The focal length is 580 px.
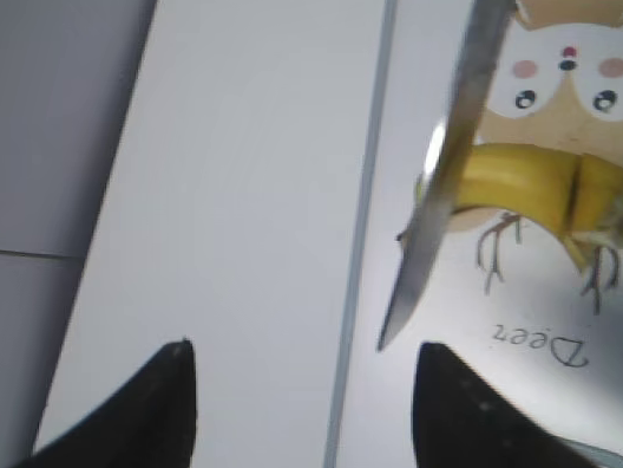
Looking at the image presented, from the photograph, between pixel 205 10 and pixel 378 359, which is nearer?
pixel 378 359

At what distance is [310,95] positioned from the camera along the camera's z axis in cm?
40.6

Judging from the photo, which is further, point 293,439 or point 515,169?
point 293,439

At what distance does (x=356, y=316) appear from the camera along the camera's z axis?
1.212 feet

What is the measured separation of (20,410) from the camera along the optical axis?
1.675ft

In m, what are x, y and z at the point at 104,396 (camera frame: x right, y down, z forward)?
(-0.173, 0.135, 0.480)

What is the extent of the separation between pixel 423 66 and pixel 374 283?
0.453 feet

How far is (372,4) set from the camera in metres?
0.389

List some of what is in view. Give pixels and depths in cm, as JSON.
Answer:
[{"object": "knife blade", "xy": [448, 167], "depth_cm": 31.6}]

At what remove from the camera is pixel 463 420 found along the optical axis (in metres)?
0.090

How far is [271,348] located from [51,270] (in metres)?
0.229

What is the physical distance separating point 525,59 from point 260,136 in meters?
0.185

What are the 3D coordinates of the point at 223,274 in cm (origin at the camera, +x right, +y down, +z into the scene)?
(-6.6, 3.0, 43.0)

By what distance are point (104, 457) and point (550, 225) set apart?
264mm

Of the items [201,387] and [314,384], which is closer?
[314,384]

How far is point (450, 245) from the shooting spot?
344 mm

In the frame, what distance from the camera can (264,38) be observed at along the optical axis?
431 millimetres

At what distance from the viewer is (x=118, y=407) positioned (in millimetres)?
90
